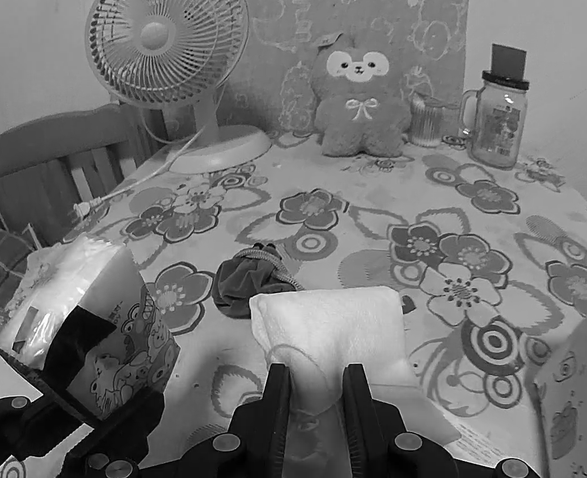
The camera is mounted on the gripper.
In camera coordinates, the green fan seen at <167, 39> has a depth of 35.0 cm.
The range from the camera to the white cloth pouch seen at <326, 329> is 12.9 cm.
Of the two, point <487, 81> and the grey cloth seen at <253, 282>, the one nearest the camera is the grey cloth seen at <253, 282>.
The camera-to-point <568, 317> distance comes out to 21.9 cm.
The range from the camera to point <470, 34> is 47.1 cm.
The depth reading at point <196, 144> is 52.9 cm.
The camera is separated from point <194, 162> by 49.9 cm.
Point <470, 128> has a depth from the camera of 51.3 cm.
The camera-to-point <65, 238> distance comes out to 39.6 cm.
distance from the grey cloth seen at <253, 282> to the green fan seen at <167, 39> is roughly 31.7 cm
